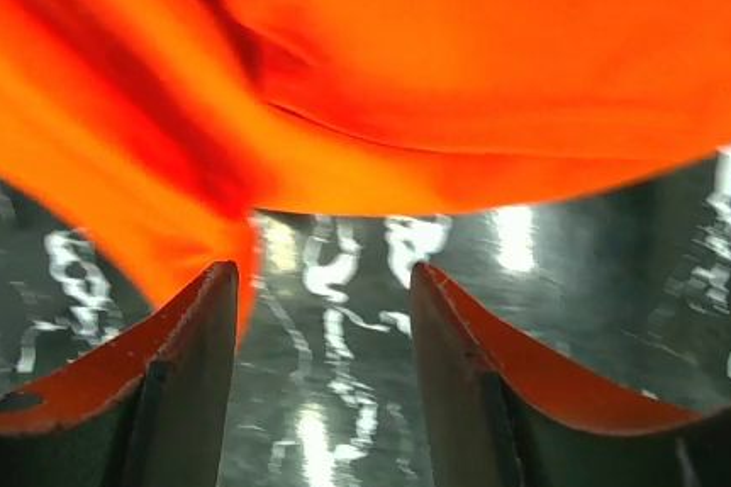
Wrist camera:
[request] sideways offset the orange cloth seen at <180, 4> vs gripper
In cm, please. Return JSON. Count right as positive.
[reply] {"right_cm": -4.9}
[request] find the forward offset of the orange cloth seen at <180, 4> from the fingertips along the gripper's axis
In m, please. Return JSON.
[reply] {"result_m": 0.115}
